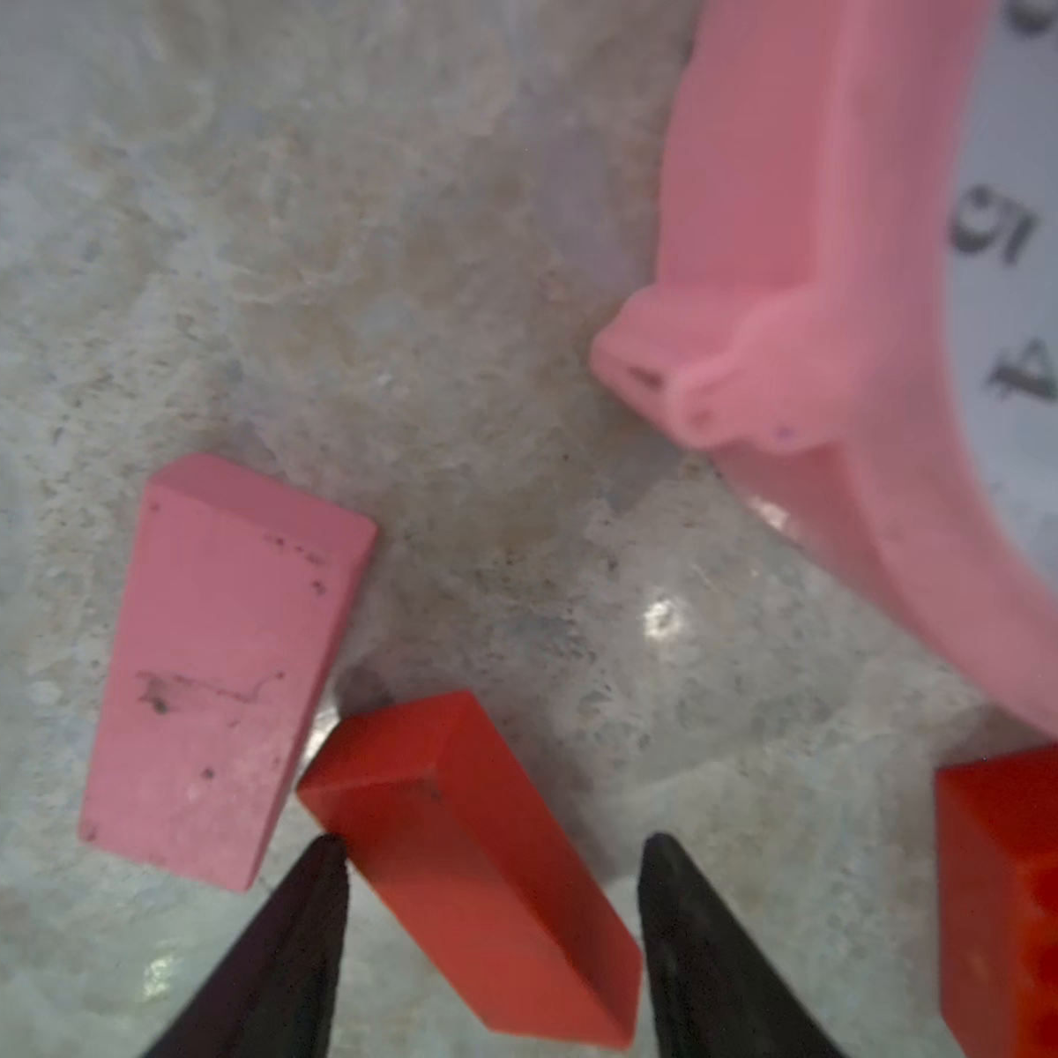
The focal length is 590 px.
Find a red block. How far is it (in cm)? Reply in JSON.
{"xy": [416, 784], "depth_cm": 8.2}
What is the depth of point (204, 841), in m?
0.095
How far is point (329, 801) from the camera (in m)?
0.089
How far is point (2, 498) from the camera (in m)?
0.093
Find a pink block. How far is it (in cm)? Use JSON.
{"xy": [251, 556], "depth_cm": 7.9}
